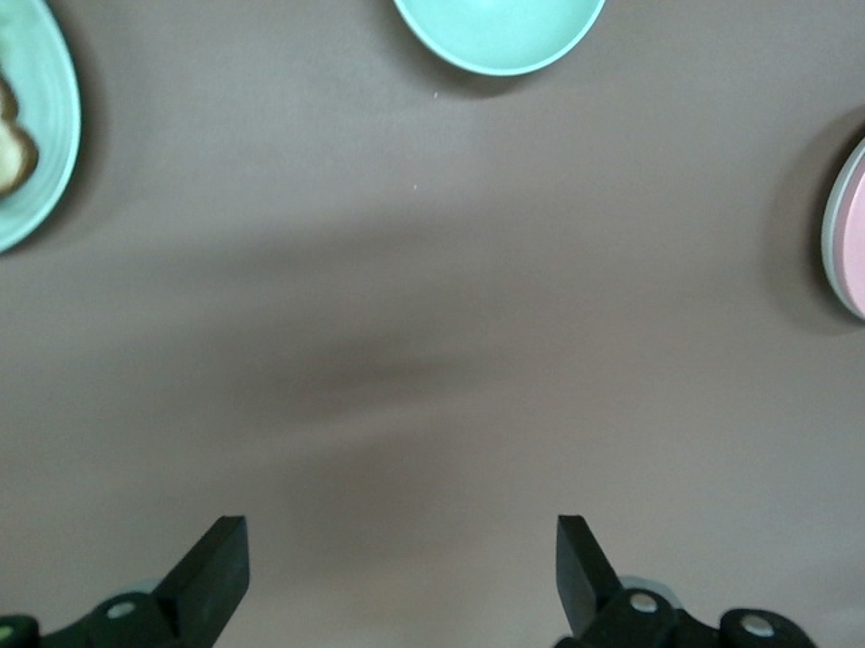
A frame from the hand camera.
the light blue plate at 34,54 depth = 29.0 cm.
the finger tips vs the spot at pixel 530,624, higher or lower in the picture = Higher.
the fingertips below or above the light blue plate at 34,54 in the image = Below.
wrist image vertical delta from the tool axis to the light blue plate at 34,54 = 20.4 cm up.
